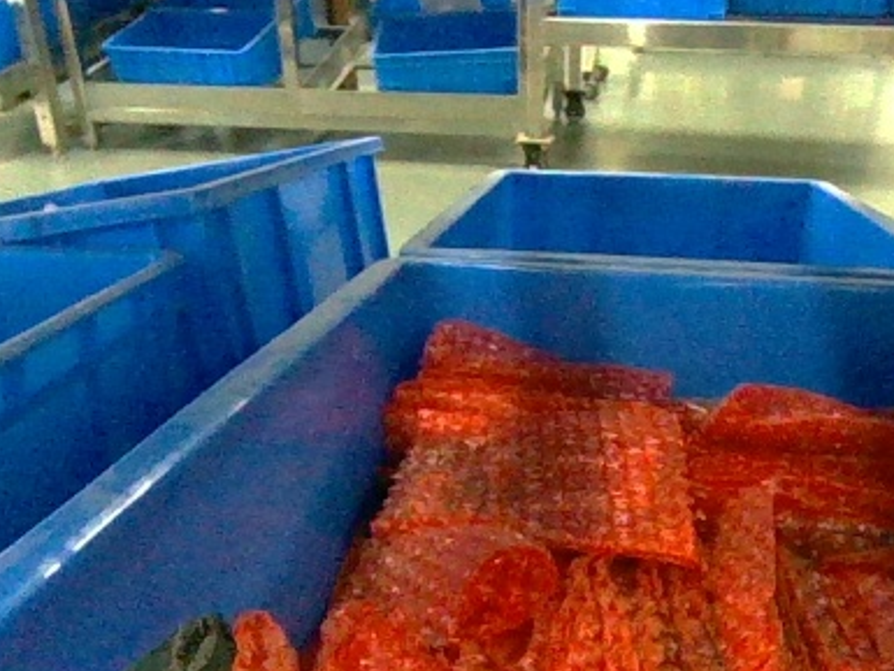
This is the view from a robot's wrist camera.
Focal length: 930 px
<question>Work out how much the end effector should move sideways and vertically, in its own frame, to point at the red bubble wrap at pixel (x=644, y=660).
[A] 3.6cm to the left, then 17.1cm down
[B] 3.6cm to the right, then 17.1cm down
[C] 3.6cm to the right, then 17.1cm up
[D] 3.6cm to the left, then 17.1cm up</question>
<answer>[B]</answer>
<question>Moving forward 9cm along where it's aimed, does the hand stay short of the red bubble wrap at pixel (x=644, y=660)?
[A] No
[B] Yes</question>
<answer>[B]</answer>
